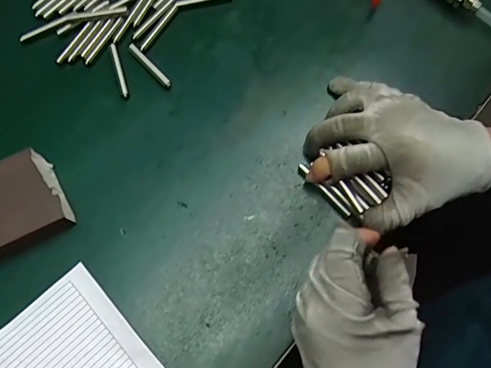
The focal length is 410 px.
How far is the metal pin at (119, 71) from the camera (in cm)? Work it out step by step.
Edge pixels: (112, 43), (126, 99)
Physical span: about 5.3 cm
Span in pixels = sqrt((126 - 112)^2 + (99 - 43)^2) = 58 px
Depth = focal length * physical span / span in pixels = 410 * 5.3 / 58 = 37.5 cm
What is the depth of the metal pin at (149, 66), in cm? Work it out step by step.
Edge pixels: (128, 45), (170, 87)
Physical span: about 5.5 cm
Span in pixels = sqrt((170 - 128)^2 + (87 - 45)^2) = 59 px
Depth = focal length * physical span / span in pixels = 410 * 5.5 / 59 = 38.2 cm
